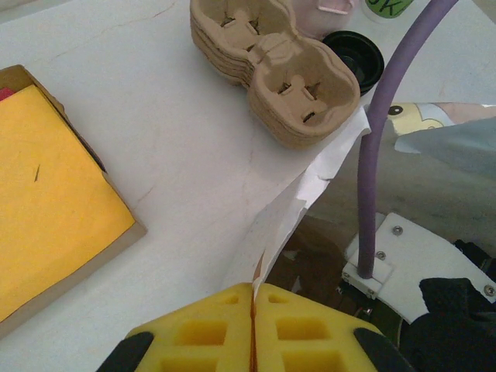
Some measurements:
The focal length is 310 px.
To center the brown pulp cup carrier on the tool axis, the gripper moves 63 mm right and 14 mm up.
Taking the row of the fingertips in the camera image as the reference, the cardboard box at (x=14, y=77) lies above it.
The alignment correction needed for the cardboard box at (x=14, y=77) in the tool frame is 243 mm left and 38 mm up.
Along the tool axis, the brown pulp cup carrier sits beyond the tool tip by 308 mm.
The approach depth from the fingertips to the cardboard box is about 254 mm.
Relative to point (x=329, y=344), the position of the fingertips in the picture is higher.
